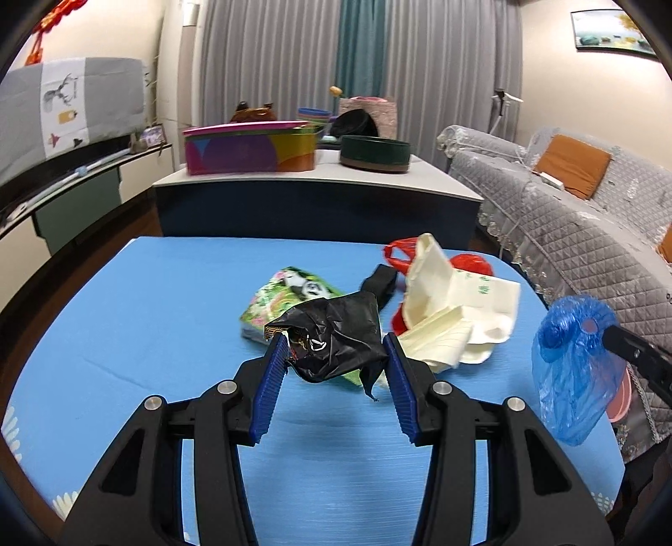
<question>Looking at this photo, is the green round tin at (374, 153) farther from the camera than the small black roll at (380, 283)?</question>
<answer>yes</answer>
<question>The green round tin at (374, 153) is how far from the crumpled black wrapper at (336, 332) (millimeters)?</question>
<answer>about 391 mm</answer>
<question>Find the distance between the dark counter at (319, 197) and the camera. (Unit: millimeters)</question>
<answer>about 379 mm</answer>
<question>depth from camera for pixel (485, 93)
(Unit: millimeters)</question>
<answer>about 1603 mm</answer>
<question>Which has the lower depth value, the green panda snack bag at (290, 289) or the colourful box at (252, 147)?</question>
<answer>the green panda snack bag</answer>
